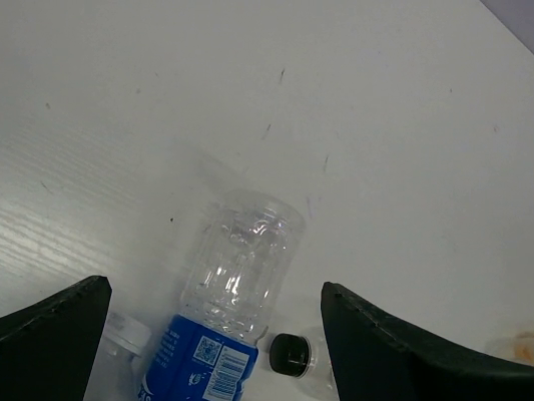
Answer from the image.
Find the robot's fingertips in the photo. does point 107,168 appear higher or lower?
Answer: Higher
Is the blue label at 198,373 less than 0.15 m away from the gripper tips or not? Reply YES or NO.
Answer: YES
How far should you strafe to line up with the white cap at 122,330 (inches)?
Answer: Left 2.2 in
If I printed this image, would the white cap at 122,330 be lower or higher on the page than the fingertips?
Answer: Lower
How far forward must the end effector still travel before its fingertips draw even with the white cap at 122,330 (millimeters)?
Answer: 24 mm
